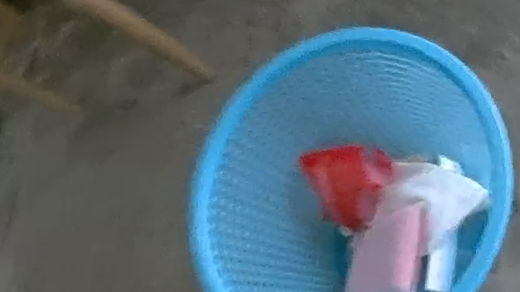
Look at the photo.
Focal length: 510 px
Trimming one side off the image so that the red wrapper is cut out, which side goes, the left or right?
Right
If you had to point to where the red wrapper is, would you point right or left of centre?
Right
